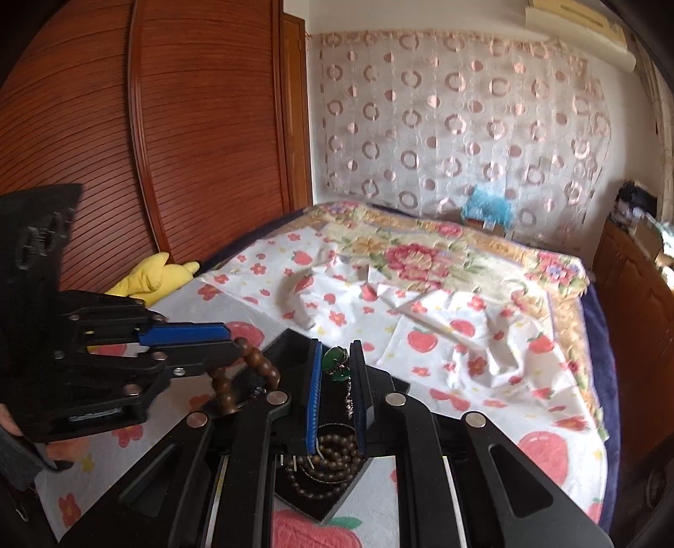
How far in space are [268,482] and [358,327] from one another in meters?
0.627

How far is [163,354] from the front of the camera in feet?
0.357

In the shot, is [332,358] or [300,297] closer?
[332,358]

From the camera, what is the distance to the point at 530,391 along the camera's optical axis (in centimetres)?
38.7

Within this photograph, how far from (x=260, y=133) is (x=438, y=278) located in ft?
3.193

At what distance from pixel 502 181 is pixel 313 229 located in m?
1.403

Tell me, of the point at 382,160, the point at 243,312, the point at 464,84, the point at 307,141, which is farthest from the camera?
the point at 307,141

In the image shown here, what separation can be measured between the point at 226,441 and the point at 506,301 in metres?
0.916

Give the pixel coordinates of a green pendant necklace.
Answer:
[335,358]

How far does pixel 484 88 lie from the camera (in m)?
1.142

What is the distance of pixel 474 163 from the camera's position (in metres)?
1.499

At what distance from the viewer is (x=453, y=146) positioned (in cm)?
150.3

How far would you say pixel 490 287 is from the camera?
814 millimetres

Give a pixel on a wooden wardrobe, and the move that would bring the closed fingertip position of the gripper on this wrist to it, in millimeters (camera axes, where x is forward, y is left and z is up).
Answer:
[168, 148], offset (534, 574, 503)

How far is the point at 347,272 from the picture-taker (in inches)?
35.87

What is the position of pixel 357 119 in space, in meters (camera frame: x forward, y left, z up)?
(1.739, -0.169, 1.286)

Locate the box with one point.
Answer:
(329, 501)

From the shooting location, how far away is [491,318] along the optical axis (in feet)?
2.211

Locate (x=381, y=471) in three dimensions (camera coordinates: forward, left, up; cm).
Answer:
(17.6, -3.9, -15.9)

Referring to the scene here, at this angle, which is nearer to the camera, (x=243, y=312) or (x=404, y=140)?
(x=243, y=312)
